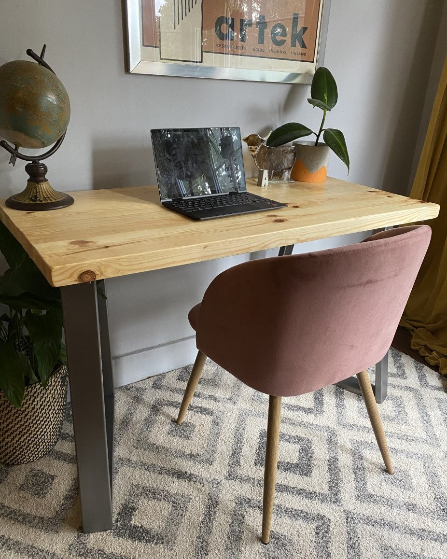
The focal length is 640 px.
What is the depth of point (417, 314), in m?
2.660
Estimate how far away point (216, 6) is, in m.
1.919
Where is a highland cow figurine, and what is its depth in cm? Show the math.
Position in the image: (270, 159)
Edge pixels: (243, 137), (289, 174)
Span in the image = sqrt((289 - 243)^2 + (174 - 137)^2) = 59 px
Real span ≈ 18.8 cm
Depth = focal length * real span / span in the image = 640 * 18.8 / 59 = 203.9 cm
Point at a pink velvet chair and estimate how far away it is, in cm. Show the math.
Position in the image: (307, 326)
Edge pixels: (179, 424), (429, 230)
Span in the image = sqrt((429 - 179)^2 + (424 - 230)^2) = 316 px
Real span ≈ 74.6 cm
Depth = focal length * real span / span in the image = 640 * 74.6 / 316 = 151.1 cm
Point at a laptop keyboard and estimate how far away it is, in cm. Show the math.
Position in the image: (216, 201)
Edge pixels: (166, 204), (274, 203)
Span in the image = sqrt((274 - 166)^2 + (204 - 203)^2) = 108 px
Real span ≈ 30.7 cm
Depth = focal length * real span / span in the image = 640 * 30.7 / 108 = 181.9 cm
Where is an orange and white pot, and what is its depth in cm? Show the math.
Position in the image: (311, 162)
Edge pixels: (306, 181), (314, 142)
Span in the image = sqrt((314 - 306)^2 + (181 - 142)^2) = 40 px
Real span ≈ 13.2 cm
Depth = focal length * real span / span in the image = 640 * 13.2 / 40 = 211.2 cm
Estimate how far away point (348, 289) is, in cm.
144.7
